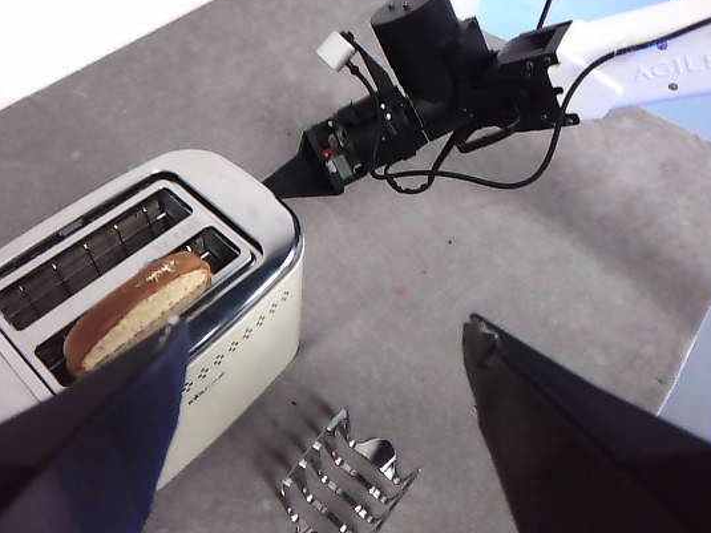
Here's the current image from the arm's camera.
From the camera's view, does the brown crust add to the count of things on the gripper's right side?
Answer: no
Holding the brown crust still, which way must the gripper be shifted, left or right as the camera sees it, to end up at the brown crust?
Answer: left
